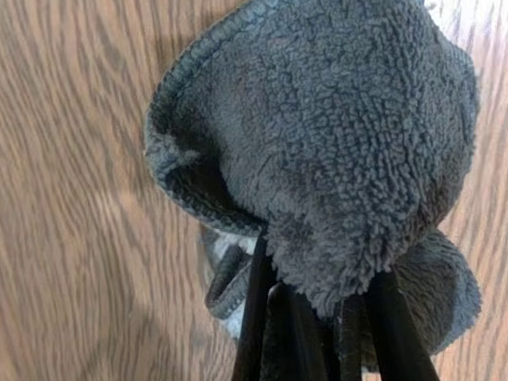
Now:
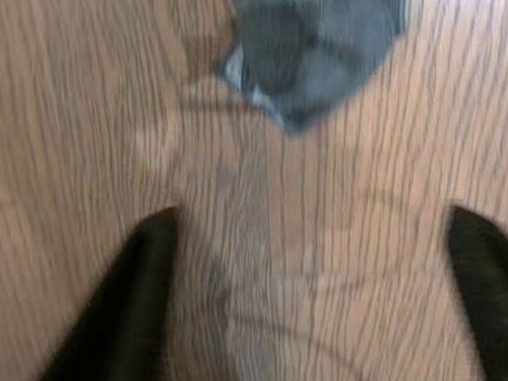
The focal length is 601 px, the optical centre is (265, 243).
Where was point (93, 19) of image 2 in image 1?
[48, 190]
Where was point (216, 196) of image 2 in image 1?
[190, 354]
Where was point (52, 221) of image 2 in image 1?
out of view
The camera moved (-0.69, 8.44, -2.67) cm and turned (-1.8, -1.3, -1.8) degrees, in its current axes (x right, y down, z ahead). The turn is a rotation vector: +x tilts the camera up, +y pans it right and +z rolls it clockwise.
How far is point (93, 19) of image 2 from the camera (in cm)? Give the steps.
Same point in image 1: (48, 190)
Lens distortion: small
Corrected for the turn = (48, 190) rotated by (1.8, 1.3, 1.8) degrees = (65, 165)
Shift in y = 165 - 19 = 146 px
Pixels from centre = 165 - 243 = -78 px
Depth = (focal length * move down - pixels from centre * move ahead) / shift = (601 * 8.44 - (-78) * (-2.67)) / 146 = (5072.44 - 208.26) / 146 = 4864.18 / 146 = 33.3 cm
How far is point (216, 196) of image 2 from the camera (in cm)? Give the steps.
Same point in image 1: (190, 354)
Lens distortion: small
Corrected for the turn = (190, 354) rotated by (1.8, 1.3, 1.8) degrees = (201, 332)
Shift in y = 332 - 196 = 136 px
Pixels from centre = 332 - 243 = 89 px
Depth = (focal length * move down - pixels from centre * move ahead) / shift = (601 * 8.44 - 89 * (-2.67)) / 136 = (5072.44 - (-237.63)) / 136 = 5310.07 / 136 = 39.0 cm
